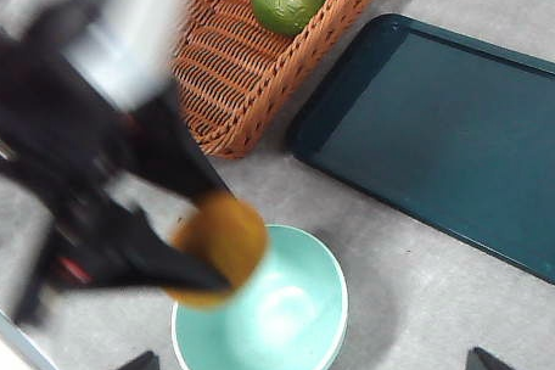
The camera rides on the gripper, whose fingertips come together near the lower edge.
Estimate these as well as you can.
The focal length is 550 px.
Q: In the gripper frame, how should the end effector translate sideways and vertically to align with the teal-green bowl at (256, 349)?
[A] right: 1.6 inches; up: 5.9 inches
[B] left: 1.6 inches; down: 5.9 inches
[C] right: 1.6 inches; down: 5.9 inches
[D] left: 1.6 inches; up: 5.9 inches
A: B
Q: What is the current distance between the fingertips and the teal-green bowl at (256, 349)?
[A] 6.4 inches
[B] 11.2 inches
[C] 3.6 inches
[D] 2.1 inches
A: B
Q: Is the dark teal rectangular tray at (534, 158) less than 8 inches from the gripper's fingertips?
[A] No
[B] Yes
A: A
